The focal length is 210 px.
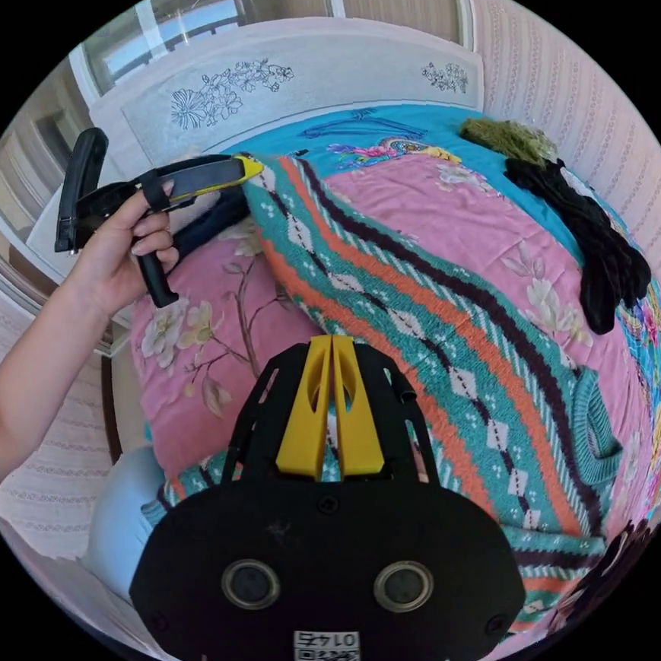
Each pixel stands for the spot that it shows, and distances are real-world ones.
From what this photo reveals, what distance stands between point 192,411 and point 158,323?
0.527 feet

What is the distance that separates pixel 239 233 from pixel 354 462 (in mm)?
363

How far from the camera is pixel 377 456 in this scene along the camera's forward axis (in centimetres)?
6.0

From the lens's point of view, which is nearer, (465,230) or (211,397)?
(211,397)

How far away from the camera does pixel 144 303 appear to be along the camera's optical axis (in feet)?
0.986

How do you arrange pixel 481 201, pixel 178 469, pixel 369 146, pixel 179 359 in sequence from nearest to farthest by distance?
pixel 178 469, pixel 179 359, pixel 481 201, pixel 369 146

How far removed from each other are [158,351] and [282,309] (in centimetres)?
20.1

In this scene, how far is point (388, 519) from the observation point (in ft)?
0.126

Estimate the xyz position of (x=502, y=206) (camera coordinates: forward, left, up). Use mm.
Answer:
(294, -333, 244)

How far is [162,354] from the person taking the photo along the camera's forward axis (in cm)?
24.6

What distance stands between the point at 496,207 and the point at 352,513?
48.7cm

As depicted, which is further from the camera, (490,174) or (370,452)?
(490,174)

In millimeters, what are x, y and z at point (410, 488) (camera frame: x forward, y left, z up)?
(45, -21, -42)

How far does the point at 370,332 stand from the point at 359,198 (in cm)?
25.7

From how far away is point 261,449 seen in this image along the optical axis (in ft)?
0.201

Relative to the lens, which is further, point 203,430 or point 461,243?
point 461,243

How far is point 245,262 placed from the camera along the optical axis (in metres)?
0.284

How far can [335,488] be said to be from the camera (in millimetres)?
46

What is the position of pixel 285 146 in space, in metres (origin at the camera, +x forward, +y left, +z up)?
(0.478, 0.129, 0.532)

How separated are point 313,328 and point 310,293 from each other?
4.0 cm

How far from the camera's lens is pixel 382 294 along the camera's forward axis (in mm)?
222

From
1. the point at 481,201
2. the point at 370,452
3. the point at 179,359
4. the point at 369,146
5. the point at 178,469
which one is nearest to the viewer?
the point at 370,452

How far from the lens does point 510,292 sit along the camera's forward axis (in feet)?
0.739
